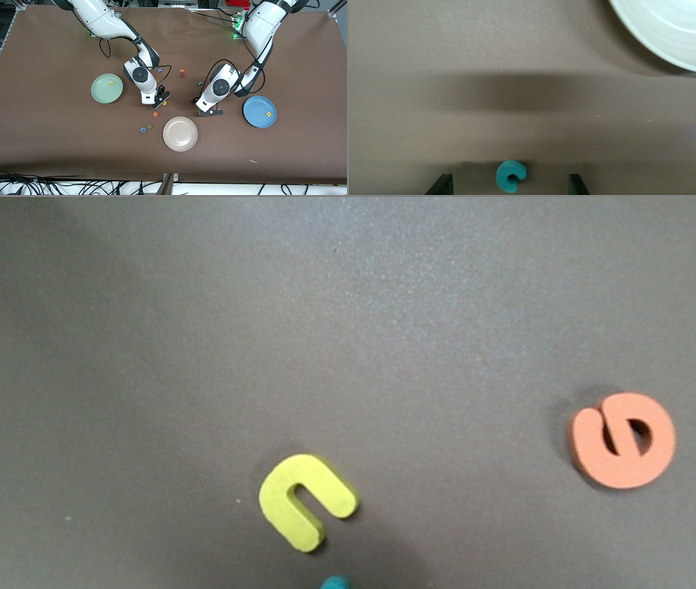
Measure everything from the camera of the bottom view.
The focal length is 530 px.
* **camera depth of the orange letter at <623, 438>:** 14.1 cm
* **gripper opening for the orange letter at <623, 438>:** 2.7 cm
